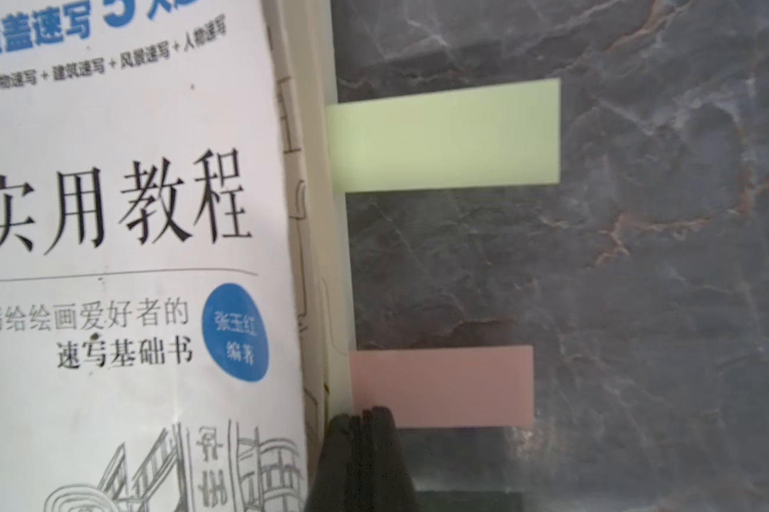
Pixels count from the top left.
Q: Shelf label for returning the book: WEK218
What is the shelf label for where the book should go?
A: WEK218
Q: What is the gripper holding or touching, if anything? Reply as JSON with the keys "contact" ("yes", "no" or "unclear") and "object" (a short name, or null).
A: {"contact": "unclear", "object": null}
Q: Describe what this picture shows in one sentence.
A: A book with Chinese text on its white cover lies on a dark grey veined surface, with a pale green tab and a pink tab sticking out from its right side and a dark gripper tip at the bottom.
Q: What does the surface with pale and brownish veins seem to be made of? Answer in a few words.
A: Dark grey marble or similar stone
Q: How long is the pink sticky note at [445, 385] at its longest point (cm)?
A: 4.6
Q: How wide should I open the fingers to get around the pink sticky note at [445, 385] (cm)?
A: 2.0
